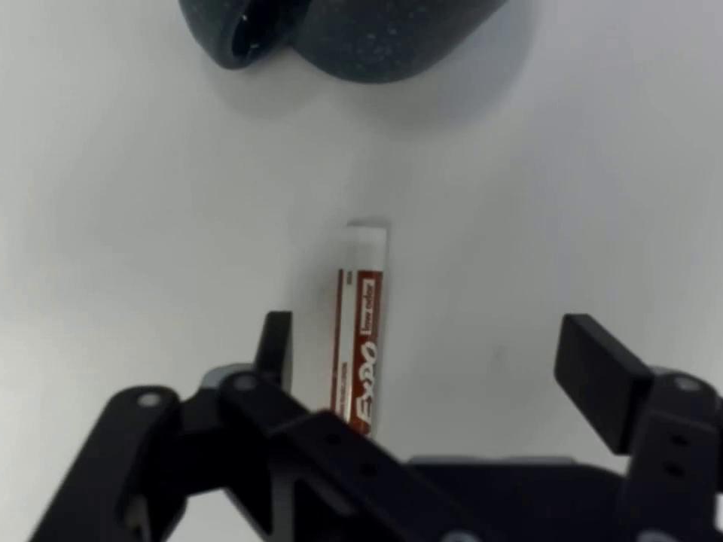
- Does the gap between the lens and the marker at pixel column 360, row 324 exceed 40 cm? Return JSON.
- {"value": false}
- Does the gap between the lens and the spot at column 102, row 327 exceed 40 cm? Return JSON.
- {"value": false}
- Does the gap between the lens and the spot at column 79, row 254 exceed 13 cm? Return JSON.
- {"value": true}
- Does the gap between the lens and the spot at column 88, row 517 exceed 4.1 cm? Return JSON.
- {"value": true}
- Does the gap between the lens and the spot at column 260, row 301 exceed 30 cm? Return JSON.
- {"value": false}
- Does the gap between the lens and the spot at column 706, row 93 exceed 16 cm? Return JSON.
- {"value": true}
